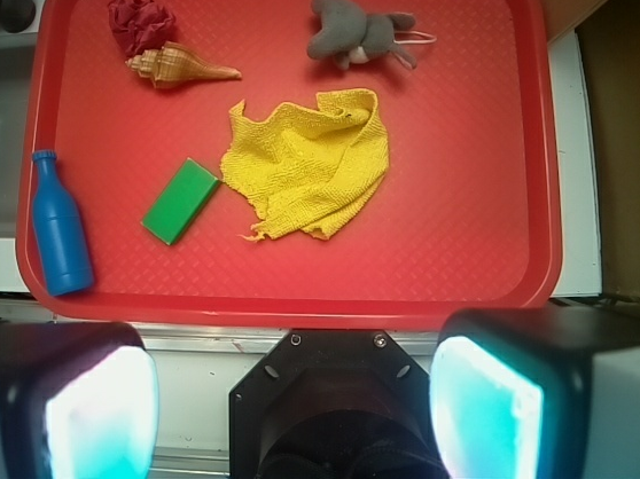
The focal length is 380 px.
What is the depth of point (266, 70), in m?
0.30
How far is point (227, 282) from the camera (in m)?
0.29
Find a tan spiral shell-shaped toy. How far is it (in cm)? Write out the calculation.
Location: (173, 65)
Edges: (180, 44), (185, 82)
Apparent size = sqrt((185 - 180)^2 + (82 - 44)^2) = 38 px
Actual size ≈ 2.8 cm
Distance = focal length * actual size / apparent size = 380 * 2.8 / 38 = 28.0 cm
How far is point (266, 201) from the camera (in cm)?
28.9
